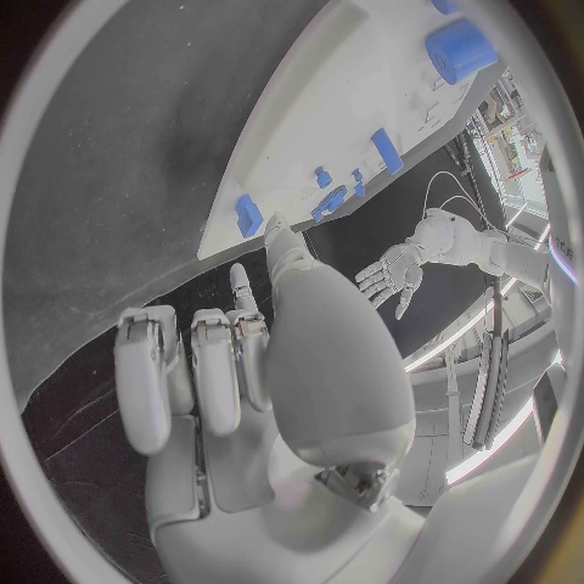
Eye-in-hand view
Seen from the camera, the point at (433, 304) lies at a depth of 96 cm.
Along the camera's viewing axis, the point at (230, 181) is 11 cm out.
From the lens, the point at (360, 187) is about 32 cm away.
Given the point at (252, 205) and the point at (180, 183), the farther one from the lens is the point at (252, 205).
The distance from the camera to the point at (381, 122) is 11 cm.
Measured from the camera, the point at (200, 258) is 18 cm away.
